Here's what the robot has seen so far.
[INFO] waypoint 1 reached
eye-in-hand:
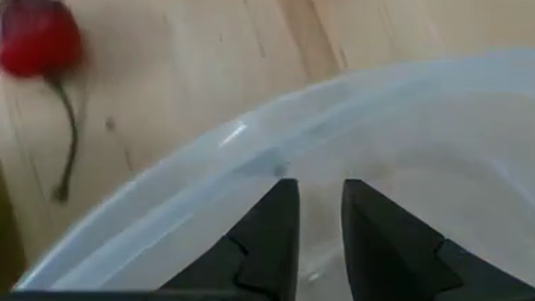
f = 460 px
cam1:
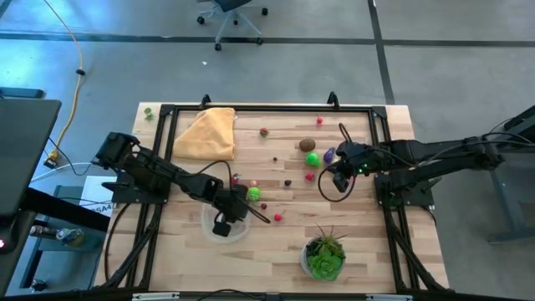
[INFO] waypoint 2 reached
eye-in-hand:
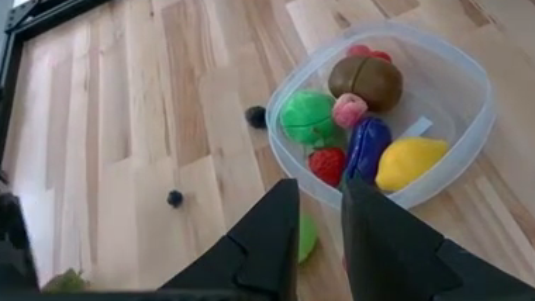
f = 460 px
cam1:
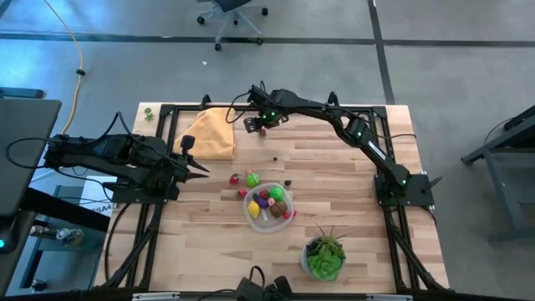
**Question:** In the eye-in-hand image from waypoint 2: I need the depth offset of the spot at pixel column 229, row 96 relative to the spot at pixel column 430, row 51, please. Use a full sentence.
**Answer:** With the spot at pixel column 430, row 51 set to zero depth, the spot at pixel column 229, row 96 sits at 6.7 cm.

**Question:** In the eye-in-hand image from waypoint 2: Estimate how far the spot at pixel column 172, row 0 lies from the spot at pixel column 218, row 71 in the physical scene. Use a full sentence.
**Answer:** As the crow flies, the spot at pixel column 218, row 71 to the spot at pixel column 172, row 0 is 18.5 cm.

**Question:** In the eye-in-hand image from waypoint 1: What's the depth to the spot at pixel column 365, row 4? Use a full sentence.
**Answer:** From the lens, the spot at pixel column 365, row 4 is about 13.6 cm away.

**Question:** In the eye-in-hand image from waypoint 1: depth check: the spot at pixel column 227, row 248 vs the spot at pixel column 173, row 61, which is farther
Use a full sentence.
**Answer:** Of the spot at pixel column 227, row 248 and the spot at pixel column 173, row 61, the one with the larger depth is the spot at pixel column 173, row 61.

